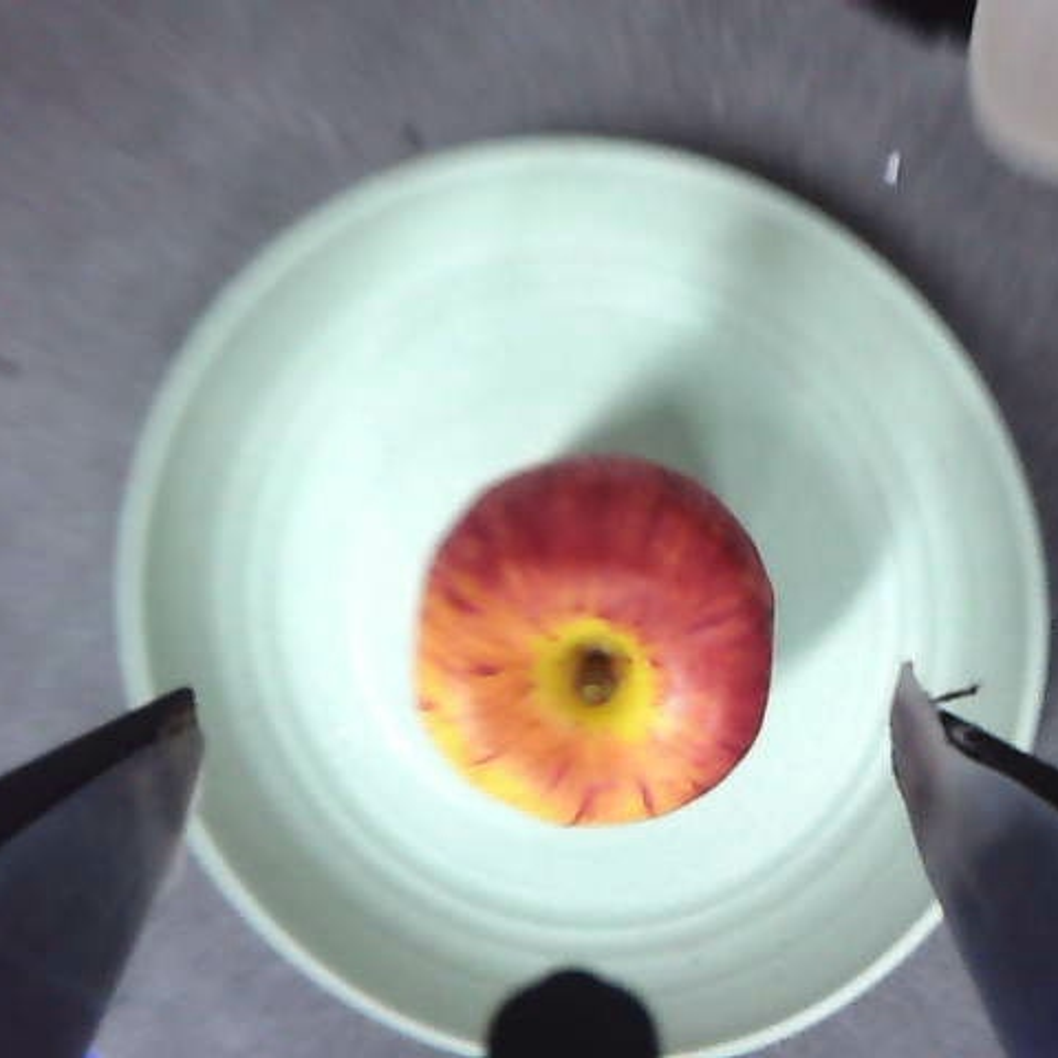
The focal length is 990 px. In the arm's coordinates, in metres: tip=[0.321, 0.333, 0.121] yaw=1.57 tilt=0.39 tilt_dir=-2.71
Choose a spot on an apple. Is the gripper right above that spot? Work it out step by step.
Apple: at (596, 638)
Going straight down, the gripper lands at: (593, 671)
Offset right in the image ≈ 0.001 m
Offset up in the image ≈ 0.006 m
Image right, in the arm's axes = (cos(yaw), sin(yaw)) = (cos(1.57), sin(1.57)) = (0.001, 1.000)
Image up, in the arm's axes = (-sin(yaw), cos(yaw)) = (-1.000, 0.001)
Move = offset right · image right + offset up · image up = 0.001 · (0.001, 1.000) + 0.006 · (-1.000, 0.001) = (-0.006, 0.001) m
Target = tip + move = (0.321, 0.333) + (-0.006, 0.001) = (0.315, 0.334) m
Distance to move = √((-0.006)² + 0.001²) = 0.006 m
Lined up (within 0.02 m)? 0.006 < 0.02, so yes
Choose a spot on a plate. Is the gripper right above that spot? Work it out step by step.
Plate: at (503, 307)
Going straight down, the gripper lands at: (593, 671)
Offset right in the image ≈ -0.028 m
Offset up in the image ≈ 0.074 m
Image right, in the arm's axes = (cos(yaw), sin(yaw)) = (cos(1.57), sin(1.57)) = (0.001, 1.000)
Image up, in the arm's axes = (-sin(yaw), cos(yaw)) = (-1.000, 0.001)
Move = offset right · image right + offset up · image up = -0.028 · (0.001, 1.000) + 0.074 · (-1.000, 0.001) = (-0.074, -0.028) m
Target = tip + move = (0.321, 0.333) + (-0.074, -0.028) = (0.247, 0.305) m
Distance to move = √((-0.074)² + (-0.028)²) = 0.079 m
Lined up (within 0.02 m)? 0.079 ≥ 0.02, so no
